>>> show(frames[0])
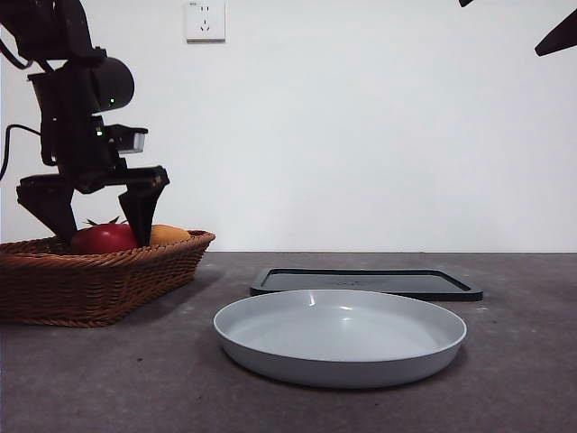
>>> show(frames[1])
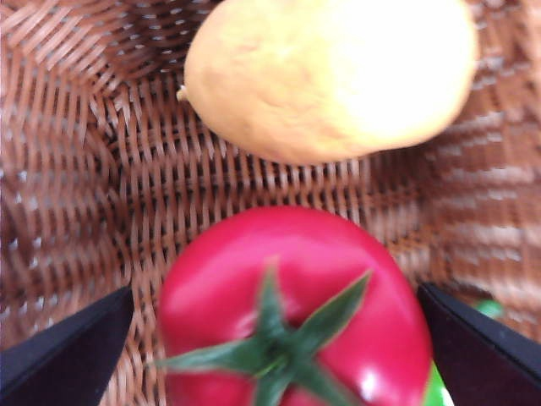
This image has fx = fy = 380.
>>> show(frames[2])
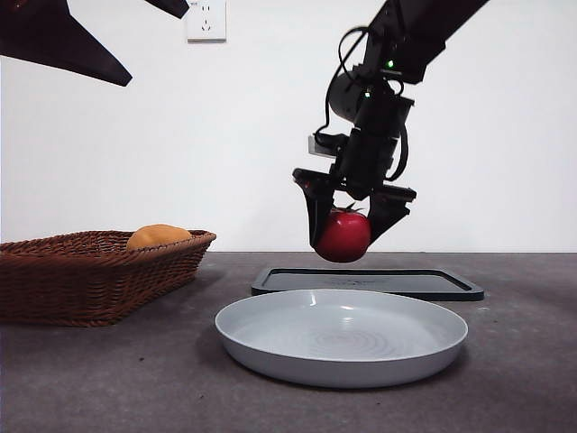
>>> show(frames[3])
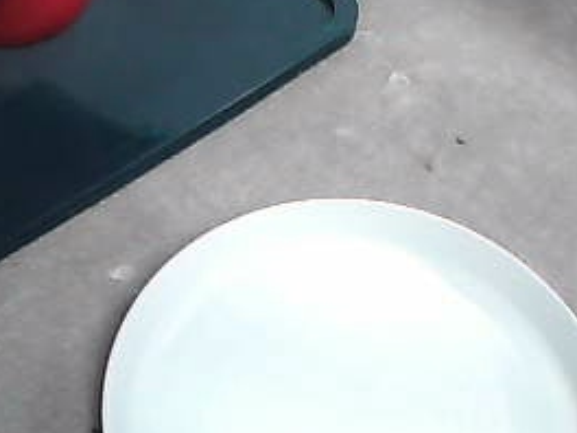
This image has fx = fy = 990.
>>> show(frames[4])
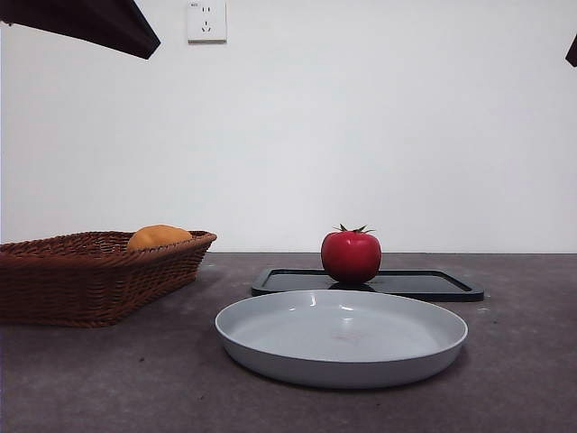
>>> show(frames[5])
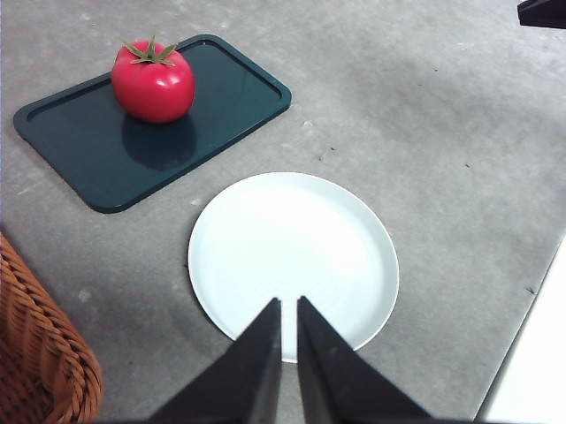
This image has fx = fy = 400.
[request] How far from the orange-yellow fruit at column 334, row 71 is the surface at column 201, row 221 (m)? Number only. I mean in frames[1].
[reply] 0.093
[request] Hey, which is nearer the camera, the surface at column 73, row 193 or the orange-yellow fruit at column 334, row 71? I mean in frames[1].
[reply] orange-yellow fruit at column 334, row 71
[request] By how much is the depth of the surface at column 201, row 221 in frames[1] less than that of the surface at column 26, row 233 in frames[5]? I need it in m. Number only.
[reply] 0.171
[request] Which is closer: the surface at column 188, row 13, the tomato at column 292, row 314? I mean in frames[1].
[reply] tomato at column 292, row 314
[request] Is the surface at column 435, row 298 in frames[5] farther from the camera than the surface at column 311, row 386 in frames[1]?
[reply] Yes.
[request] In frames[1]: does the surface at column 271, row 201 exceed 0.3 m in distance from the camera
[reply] No.
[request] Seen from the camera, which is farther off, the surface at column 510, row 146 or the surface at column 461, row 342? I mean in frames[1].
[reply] surface at column 510, row 146
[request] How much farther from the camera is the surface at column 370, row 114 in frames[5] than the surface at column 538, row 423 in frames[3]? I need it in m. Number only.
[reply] 0.147
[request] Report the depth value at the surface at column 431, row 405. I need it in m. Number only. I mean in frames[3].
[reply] 0.363
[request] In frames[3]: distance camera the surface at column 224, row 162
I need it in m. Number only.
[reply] 0.434
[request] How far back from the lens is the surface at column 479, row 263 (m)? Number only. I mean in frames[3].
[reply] 0.395
